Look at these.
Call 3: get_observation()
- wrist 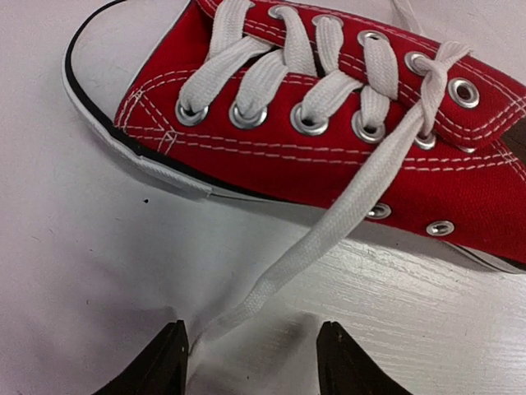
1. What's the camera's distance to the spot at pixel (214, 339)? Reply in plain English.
It's about 10.2 cm away.
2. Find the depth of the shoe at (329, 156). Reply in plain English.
About 6.6 cm.
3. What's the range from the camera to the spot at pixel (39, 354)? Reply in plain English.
About 10.1 cm.
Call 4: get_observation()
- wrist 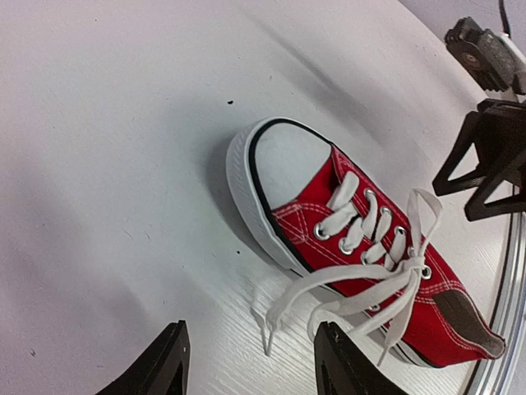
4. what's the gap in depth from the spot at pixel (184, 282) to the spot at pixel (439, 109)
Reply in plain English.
About 16.8 cm.
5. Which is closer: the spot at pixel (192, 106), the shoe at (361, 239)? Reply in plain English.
That would be the shoe at (361, 239).
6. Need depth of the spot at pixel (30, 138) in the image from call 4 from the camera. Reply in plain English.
15.5 cm from the camera.
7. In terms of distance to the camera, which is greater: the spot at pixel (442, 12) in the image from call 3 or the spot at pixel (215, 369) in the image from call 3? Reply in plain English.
The spot at pixel (442, 12) in the image from call 3 is the farther one.
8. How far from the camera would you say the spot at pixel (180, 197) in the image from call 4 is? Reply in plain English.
Approximately 17.6 cm.
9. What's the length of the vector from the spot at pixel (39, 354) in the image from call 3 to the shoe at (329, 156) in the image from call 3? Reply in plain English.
I get 16.7 cm.
